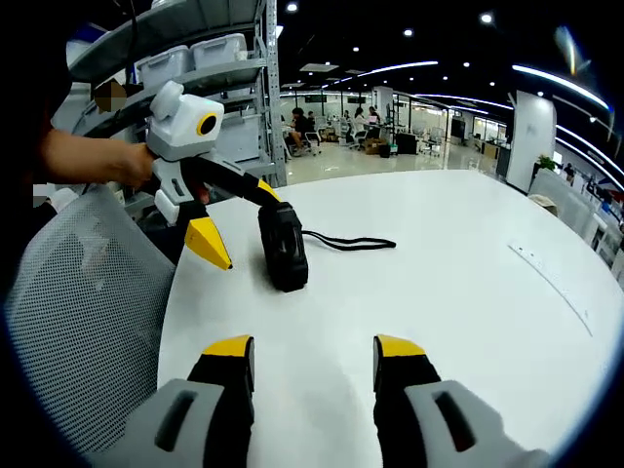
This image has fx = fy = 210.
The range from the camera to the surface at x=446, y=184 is 21.4 in.
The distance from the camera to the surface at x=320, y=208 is 16.3 in.
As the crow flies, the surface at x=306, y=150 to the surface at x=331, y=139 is 59.4 in.
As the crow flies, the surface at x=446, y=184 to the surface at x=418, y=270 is 18.0 in.
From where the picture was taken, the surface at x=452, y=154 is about 169.4 in away.
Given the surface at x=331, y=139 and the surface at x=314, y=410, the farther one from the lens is the surface at x=331, y=139.
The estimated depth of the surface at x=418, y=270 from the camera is 9.9 in.
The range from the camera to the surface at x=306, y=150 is 177.3 in.
